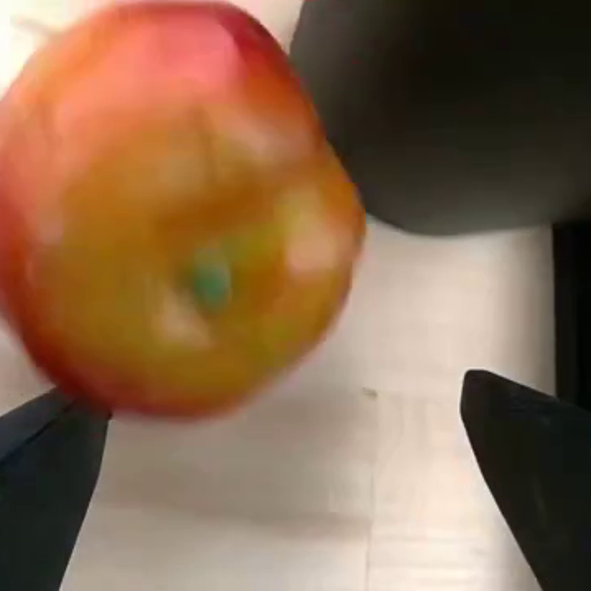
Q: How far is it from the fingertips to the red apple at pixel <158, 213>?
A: The Euclidean distance from the gripper fingertips to the red apple at pixel <158, 213> is 5.1 centimetres.
